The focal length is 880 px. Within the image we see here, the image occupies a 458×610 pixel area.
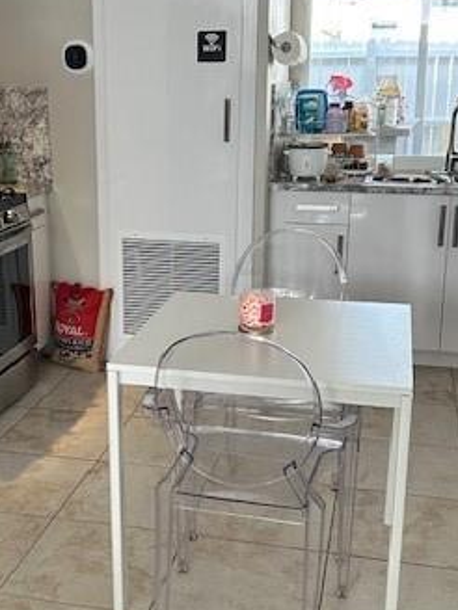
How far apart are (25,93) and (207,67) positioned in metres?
0.93

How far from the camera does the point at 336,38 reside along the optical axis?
4.73m

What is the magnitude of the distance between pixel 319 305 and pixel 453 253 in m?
1.75

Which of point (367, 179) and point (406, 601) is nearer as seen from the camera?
point (406, 601)

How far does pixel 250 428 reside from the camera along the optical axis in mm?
2494

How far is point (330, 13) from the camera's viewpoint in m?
4.70

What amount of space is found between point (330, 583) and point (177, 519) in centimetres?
52

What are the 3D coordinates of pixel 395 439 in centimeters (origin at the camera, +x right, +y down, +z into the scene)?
(39, 32, 213)

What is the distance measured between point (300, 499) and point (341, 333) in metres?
0.51

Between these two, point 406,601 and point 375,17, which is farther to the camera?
point 375,17

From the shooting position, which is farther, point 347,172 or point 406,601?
point 347,172

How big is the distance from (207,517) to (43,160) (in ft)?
7.02

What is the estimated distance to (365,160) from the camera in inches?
186

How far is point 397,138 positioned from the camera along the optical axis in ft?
15.6

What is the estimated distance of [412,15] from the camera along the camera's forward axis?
4634mm

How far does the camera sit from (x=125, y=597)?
8.19 feet

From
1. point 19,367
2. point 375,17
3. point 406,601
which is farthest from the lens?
point 375,17

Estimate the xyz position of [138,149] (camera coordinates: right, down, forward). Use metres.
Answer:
(-0.43, -0.74, 4.18)

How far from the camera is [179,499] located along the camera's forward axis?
7.23 ft

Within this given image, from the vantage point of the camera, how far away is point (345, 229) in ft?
14.1

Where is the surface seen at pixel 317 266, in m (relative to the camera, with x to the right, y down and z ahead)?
(0.43, -0.19, 4.41)

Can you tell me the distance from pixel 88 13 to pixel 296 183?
1.26m

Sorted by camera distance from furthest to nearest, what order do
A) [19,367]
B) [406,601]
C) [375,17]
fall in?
[375,17] → [19,367] → [406,601]
